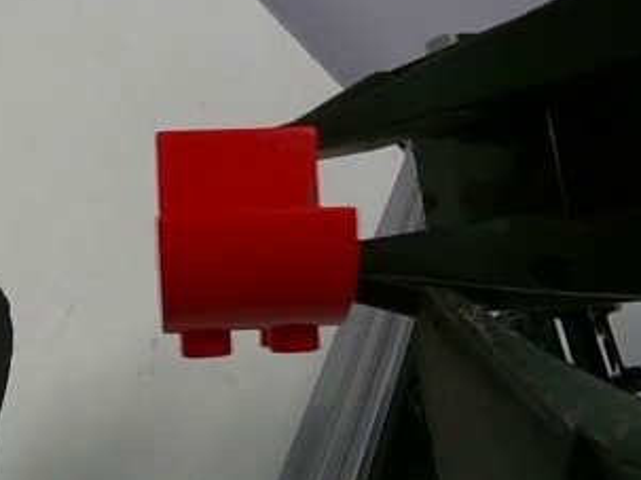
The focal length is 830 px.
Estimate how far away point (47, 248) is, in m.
0.448
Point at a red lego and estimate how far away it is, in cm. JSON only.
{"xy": [252, 256], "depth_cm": 13.8}
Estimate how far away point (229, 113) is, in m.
0.595
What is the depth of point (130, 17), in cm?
57.5
